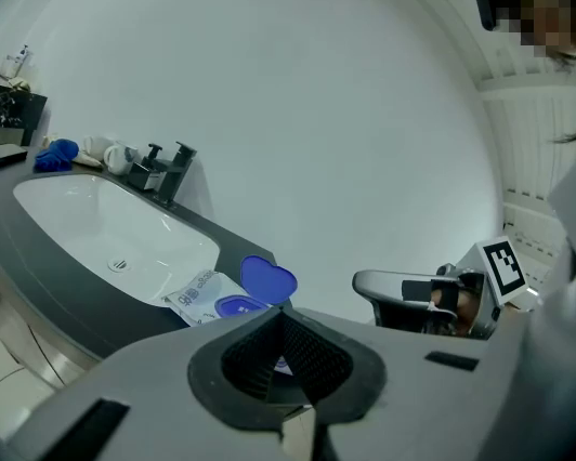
<question>Less than 40 cm between the lens and point column 234, row 305?</question>
<answer>Yes.</answer>
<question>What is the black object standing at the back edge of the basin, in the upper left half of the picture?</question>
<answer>It is a black faucet.</answer>
<question>What's the spatial distance between point column 148, row 320 and point column 148, row 194? In centimeters, please.</question>
<answer>40.3</answer>
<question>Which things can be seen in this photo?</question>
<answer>A white sink, a black faucet, a wipes pack with an open blue lid, a blue cloth, white mugs and a gripper with a black-and-white marker are in view.</answer>
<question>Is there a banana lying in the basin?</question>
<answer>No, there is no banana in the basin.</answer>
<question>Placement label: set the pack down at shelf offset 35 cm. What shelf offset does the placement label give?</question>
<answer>35 cm</answer>
